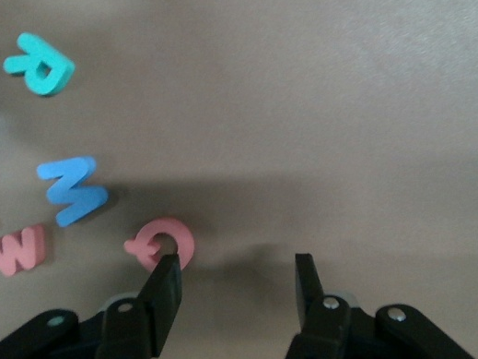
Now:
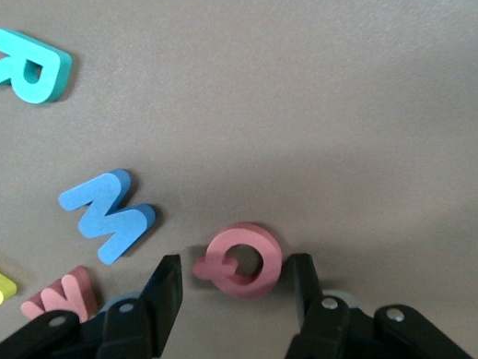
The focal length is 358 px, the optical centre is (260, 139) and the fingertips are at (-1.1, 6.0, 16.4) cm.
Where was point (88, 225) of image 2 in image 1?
[54, 193]
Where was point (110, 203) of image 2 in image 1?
[75, 180]
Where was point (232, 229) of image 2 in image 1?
[161, 220]
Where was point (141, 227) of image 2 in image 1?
[95, 204]
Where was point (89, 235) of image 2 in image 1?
[53, 201]
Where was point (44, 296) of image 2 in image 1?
[4, 241]
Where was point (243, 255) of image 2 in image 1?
[164, 241]
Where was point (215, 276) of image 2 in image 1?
[140, 253]
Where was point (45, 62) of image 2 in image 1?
[55, 65]
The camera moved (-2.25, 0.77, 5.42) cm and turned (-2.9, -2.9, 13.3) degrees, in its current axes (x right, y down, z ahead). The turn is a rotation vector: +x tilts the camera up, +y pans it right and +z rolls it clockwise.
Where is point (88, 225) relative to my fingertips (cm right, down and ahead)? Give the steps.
Same point in image 1: (54, 193)
Lens distortion: small
Corrected for the turn = (54, 193) rotated by (2.9, 2.9, -13.3) degrees = (94, 216)
Disparity in y = 216 − 225 = -9 px, too small to triangulate
Estimated depth ≈ 15.8 cm
Right of the camera = (x − centre x) × depth ÷ focal length = (88 − 260) × 15.8 ÷ 358 = -7.6 cm
Down from the camera = (y − centre y) × depth ÷ focal length = (225 − 139) × 15.8 ÷ 358 = 3.8 cm
Offset = (right, down, depth) − fingertips = (-7.6, 3.8, 15.8) − (-1.1, 6.0, 16.4) = (-6.5, -2.2, -0.6) cm
Between the fingers? no
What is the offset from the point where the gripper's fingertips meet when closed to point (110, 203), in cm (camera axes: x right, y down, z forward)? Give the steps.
Same point in image 1: (75, 180)
Lens distortion: small
Corrected for the turn = (75, 180) rotated by (2.9, 2.9, -13.3) degrees = (110, 199)
Disparity in y = 199 − 203 = -4 px, too small to triangulate
Estimated depth ≈ 15.5 cm
Right of the camera = (x − centre x) × depth ÷ focal length = (110 − 260) × 15.5 ÷ 358 = -6.5 cm
Down from the camera = (y − centre y) × depth ÷ focal length = (203 − 139) × 15.5 ÷ 358 = 2.8 cm
Offset = (right, down, depth) − fingertips = (-6.5, 2.8, 15.5) − (-1.1, 6.0, 16.4) = (-5.4, -3.2, -0.9) cm
Between the fingers? no
